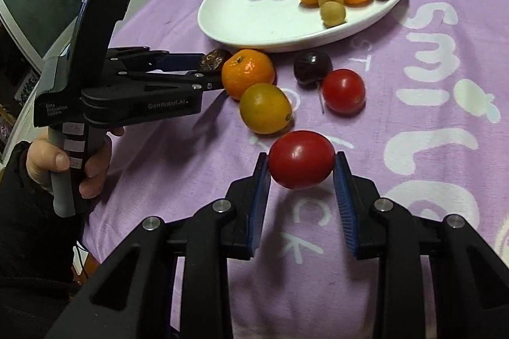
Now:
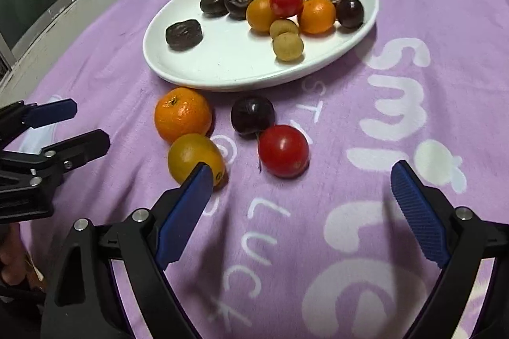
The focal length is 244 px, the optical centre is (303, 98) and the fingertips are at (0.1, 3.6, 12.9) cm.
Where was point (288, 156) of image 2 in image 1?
[349, 92]
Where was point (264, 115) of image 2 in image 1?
[323, 65]
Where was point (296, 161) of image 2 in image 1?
[356, 96]
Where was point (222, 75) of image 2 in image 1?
[279, 38]
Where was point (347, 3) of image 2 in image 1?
out of view
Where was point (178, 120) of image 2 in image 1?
[246, 73]
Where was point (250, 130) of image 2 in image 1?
[311, 79]
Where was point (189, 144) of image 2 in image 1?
[260, 90]
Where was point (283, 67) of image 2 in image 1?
[332, 28]
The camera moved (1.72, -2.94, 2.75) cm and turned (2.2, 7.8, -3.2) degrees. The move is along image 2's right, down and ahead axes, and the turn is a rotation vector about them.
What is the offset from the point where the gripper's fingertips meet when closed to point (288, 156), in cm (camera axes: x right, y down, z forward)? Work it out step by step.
Match in image 1: (349, 92)
Lens distortion: small
With the camera's turn undone = (349, 92) rotated by (-2.2, -7.8, 3.2) degrees = (315, 103)
Disparity in y = 103 - 156 = -53 px
Pixels from centre = 103 - 98 = 5 px
Depth = (focal length × move down - pixels from centre × move ahead) / disparity = (244 × (-2.94) - 5 × 2.75) / (-53) = (-717.36 - 13.75) / (-53) = -731.11 / (-53) = 13.8 cm
Right of the camera = (x - centre x) × depth / focal length = (288 - 303) × 13.8 / 244 = -0.8 cm
Down from the camera = (y - centre y) × depth / focal length = (156 - 98) × 13.8 / 244 = 3.3 cm
Offset = (right, down, depth) - fingertips = (-0.8, 3.3, 13.8) - (0.1, 3.6, 12.9) = (-0.9, -0.3, 0.9) cm
Between the fingers? maybe
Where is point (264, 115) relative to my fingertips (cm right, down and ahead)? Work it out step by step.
Match in image 1: (323, 65)
Lens distortion: small
With the camera's turn undone = (323, 65) rotated by (-2.2, -7.8, 3.2) degrees = (291, 75)
Disparity in y = 75 - 115 = -40 px
Pixels from centre = 75 - 98 = -23 px
Depth = (focal length × move down - pixels from centre × move ahead) / disparity = (244 × (-2.94) - (-23) × 2.75) / (-40) = (-717.36 - (-63.25)) / (-40) = -654.11 / (-40) = 16.4 cm
Right of the camera = (x - centre x) × depth / focal length = (264 - 303) × 16.4 / 244 = -2.6 cm
Down from the camera = (y - centre y) × depth / focal length = (115 - 98) × 16.4 / 244 = 1.1 cm
Offset = (right, down, depth) - fingertips = (-2.6, 1.1, 16.4) - (0.1, 3.6, 12.9) = (-2.7, -2.5, 3.5) cm
Between the fingers? no
